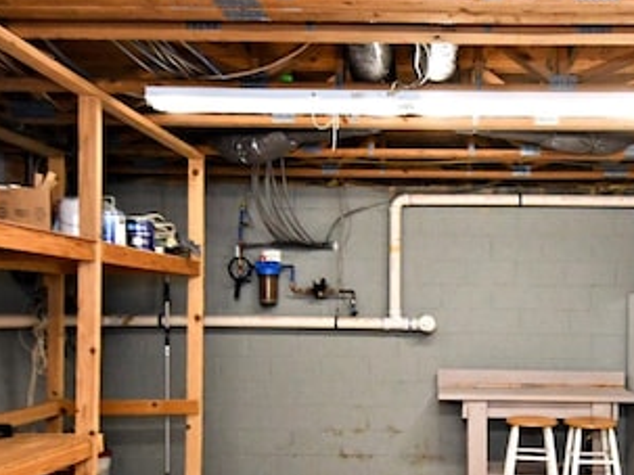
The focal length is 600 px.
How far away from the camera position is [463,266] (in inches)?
167

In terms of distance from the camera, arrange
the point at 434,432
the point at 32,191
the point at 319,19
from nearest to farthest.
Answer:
the point at 319,19
the point at 32,191
the point at 434,432

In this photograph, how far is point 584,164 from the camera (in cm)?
366

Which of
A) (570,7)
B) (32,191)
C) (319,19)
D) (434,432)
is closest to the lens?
(570,7)

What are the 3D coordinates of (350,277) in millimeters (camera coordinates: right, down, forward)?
(262, 298, 4404)

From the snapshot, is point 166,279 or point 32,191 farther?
point 166,279

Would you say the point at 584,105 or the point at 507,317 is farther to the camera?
the point at 507,317

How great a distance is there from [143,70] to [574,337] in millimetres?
3088

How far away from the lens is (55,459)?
2426 millimetres

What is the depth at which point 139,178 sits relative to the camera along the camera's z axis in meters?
4.75

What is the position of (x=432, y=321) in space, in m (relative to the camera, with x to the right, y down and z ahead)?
(0.81, 0.59, 4.13)

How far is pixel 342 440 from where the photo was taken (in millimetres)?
4222

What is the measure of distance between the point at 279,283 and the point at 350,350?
694 mm

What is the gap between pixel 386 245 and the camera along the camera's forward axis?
4.38m

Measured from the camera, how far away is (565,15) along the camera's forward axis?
1.96 meters

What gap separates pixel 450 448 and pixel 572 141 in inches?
89.6

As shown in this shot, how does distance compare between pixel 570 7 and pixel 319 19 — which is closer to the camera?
pixel 570 7

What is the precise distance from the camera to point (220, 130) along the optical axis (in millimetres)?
3597

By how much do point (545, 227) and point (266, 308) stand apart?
6.87ft

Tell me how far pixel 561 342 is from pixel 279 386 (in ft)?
6.76

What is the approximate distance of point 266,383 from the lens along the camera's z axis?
4.39 m

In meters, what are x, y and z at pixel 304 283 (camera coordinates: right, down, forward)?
(-0.06, 0.35, 4.47)

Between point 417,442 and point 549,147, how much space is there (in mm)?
2242
